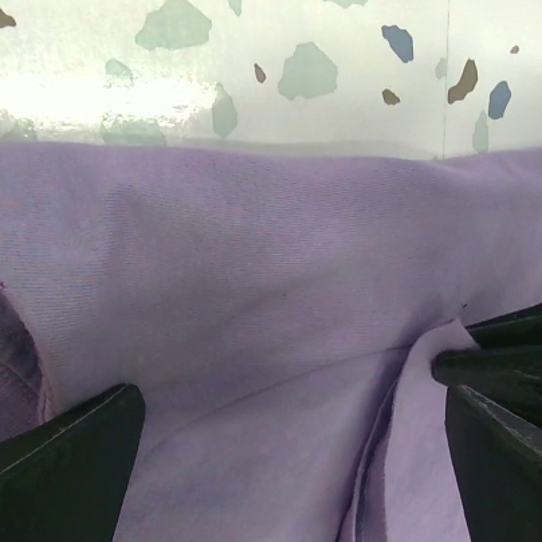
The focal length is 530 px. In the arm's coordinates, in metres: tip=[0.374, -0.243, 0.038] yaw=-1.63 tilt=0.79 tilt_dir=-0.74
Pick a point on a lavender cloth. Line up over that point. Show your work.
Lavender cloth: pixel (277, 298)
Where the gripper would land: (256, 371)
Gap right in the image ≈ 0.006 m
Gap up in the image ≈ 0.023 m
Image right, in the arm's axes = (cos(yaw), sin(yaw)) = (cos(-1.63), sin(-1.63)) = (-0.059, -0.998)
Image up, in the arm's axes = (-sin(yaw), cos(yaw)) = (0.998, -0.059)
Move = gap right * image right + gap up * image up = 0.006 * (-0.059, -0.998) + 0.023 * (0.998, -0.059) = (0.023, -0.007) m
New position = tip + move = (0.374, -0.243) + (0.023, -0.007) = (0.397, -0.250) m
Distance to move = sqrt(0.023^2 + (-0.007)^2) = 0.024 m
Lined up before moving (within 0.02 m)? 0.024 >= 0.02, so no
